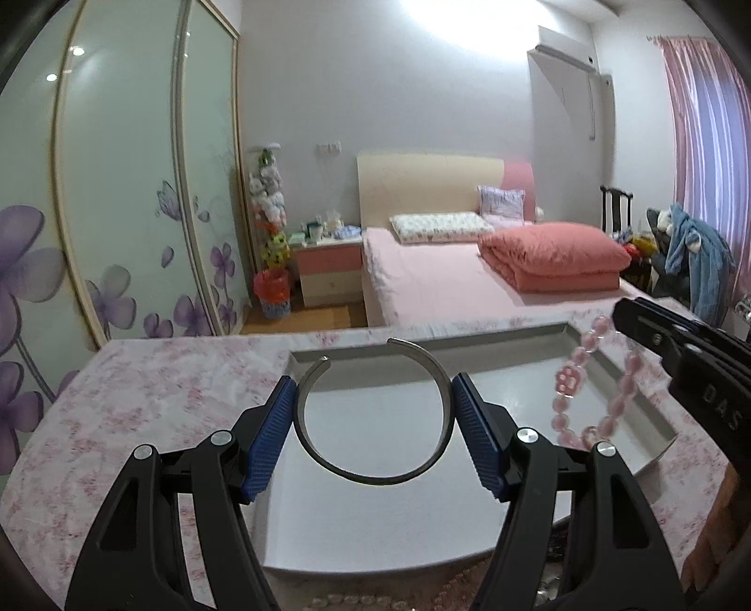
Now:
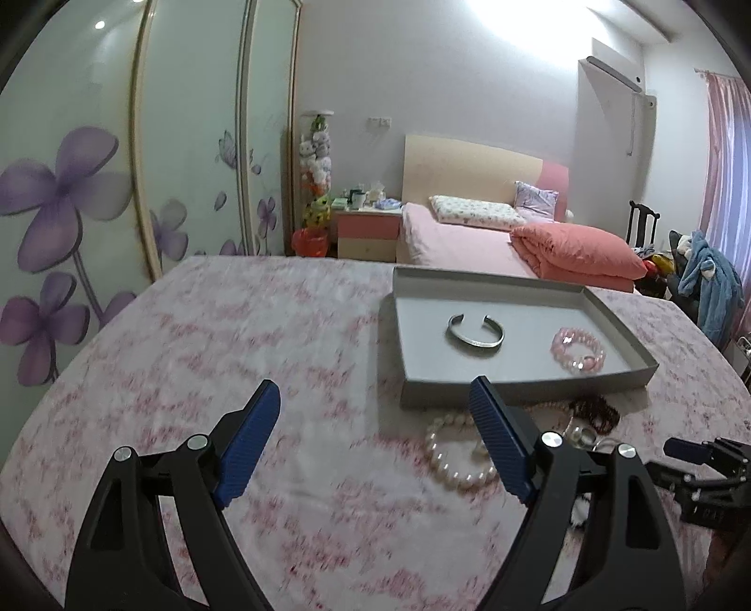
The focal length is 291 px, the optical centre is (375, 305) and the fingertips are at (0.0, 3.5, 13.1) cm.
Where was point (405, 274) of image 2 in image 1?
[306, 359]
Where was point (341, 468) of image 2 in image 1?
out of view
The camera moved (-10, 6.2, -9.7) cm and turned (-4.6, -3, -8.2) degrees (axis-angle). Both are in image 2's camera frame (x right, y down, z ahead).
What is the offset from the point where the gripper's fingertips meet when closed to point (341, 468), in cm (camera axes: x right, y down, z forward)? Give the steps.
Match in image 1: out of view, so can't triangulate
Estimated depth ~ 17.6 cm
Right of the camera ~ -2.3 cm
Down from the camera ~ 11.2 cm
From the fingertips = (right, down, depth) - fingertips = (-2.3, 11.2, 17.6) - (0.0, 3.5, 13.1) = (-2.3, 7.7, 4.5) cm
Between the fingers? no
